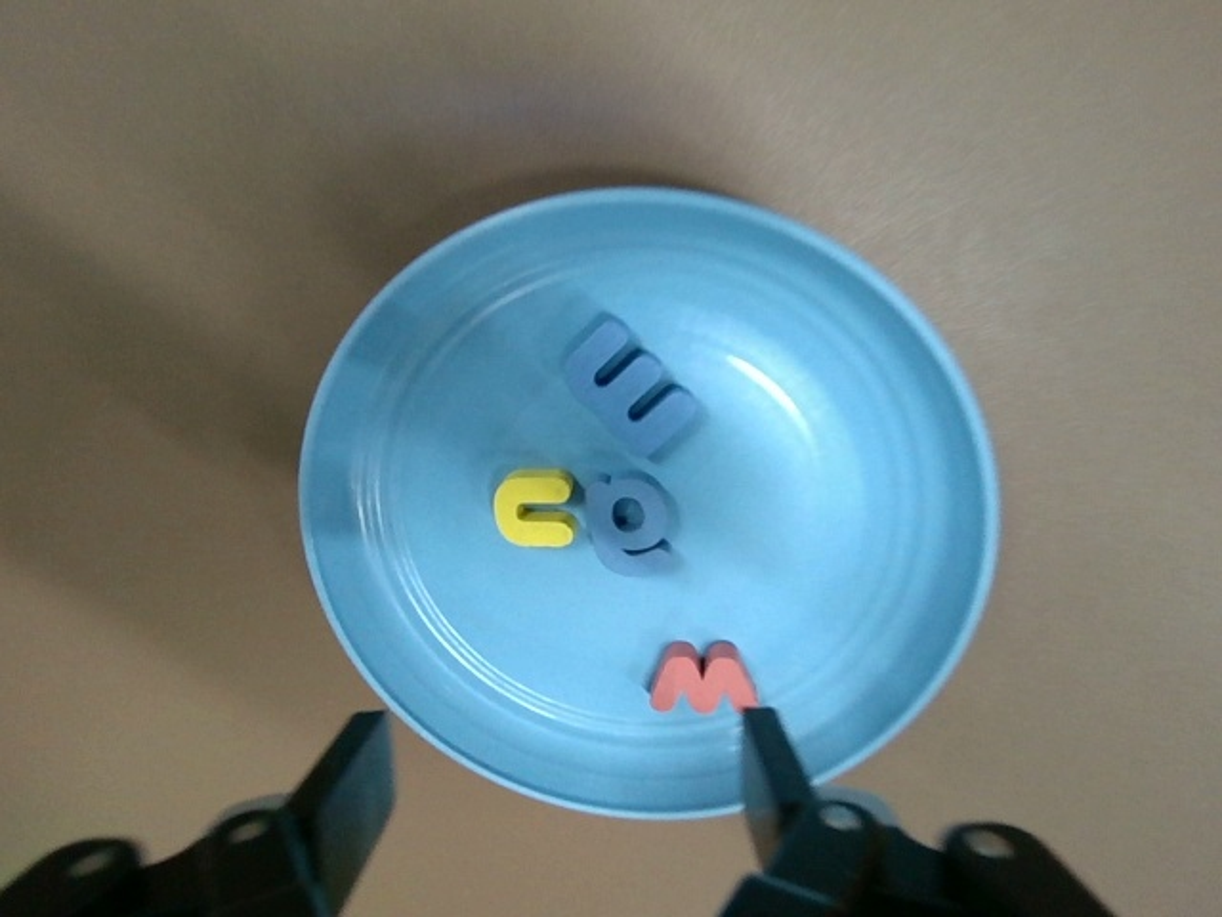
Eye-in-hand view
If the camera had to face the blue plate at 829,482 squarely, which way would it rotate, left or right?
1: right
2: left
1

Does a band rising from the image's bottom edge touch the red foam letter at 680,677 before it touches the yellow letter at 524,526?
1: no
2: yes
2

